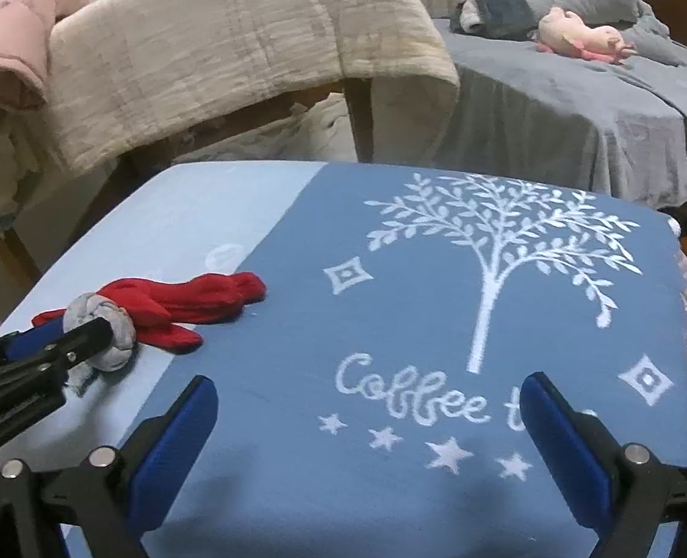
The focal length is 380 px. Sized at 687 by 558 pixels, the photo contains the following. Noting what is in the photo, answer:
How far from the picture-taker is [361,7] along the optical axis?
1.489ft

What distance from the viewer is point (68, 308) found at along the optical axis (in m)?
0.197

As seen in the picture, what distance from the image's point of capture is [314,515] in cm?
13.7

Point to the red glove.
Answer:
(185, 302)

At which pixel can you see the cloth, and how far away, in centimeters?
(429,293), 21.7 centimeters

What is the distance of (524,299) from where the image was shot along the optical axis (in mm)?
199

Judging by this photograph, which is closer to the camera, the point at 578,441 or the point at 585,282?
the point at 578,441

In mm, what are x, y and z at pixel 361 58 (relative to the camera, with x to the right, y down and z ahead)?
(23, -338, 504)

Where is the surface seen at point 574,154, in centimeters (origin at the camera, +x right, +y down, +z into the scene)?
(43.4, -23.5, 58.4)

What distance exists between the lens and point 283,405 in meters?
0.181

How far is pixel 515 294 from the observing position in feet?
0.664

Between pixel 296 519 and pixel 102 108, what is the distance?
63.0 centimetres

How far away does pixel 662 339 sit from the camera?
0.153m

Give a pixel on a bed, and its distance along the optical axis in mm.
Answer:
[582,98], 567 mm

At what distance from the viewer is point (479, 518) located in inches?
4.81

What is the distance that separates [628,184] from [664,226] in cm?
53.2

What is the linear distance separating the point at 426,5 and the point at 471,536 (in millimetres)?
2824

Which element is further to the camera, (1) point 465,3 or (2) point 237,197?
(1) point 465,3

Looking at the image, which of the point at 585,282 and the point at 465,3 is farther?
the point at 465,3

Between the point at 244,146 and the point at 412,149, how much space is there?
1452 millimetres

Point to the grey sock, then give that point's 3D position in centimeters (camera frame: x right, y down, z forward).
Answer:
(121, 341), at (-14.0, 3.9, 20.3)
